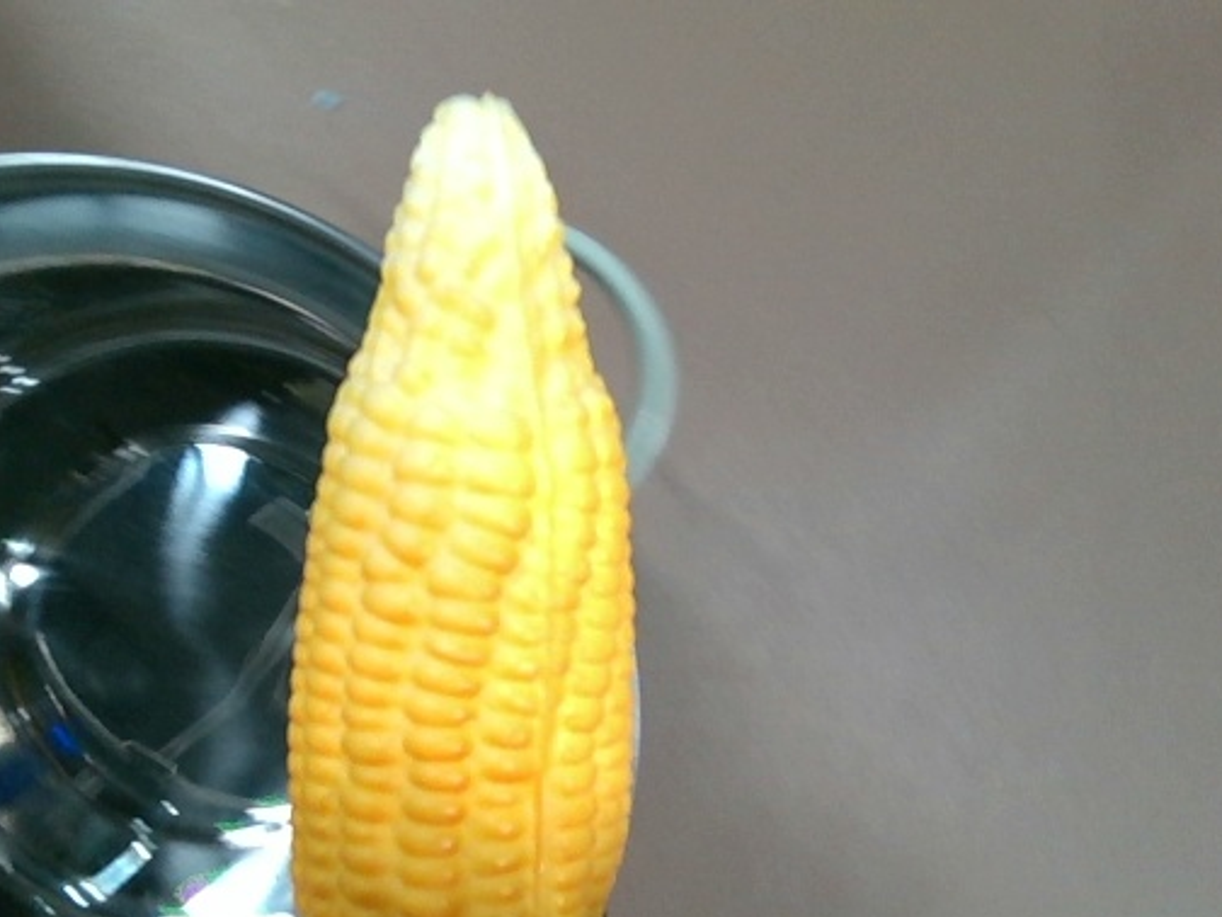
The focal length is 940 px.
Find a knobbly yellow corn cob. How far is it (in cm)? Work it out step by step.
Location: (461, 665)
Edge pixels: (299, 630), (631, 630)
Apparent size = 631 - 299 = 332 px
True size ≈ 4.2 cm
Distance from the camera = focal length * true size / apparent size = 940 * 4.2 / 332 = 11.9 cm
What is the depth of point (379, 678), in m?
0.110
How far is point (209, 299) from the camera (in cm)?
22.8
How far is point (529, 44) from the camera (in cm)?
31.9
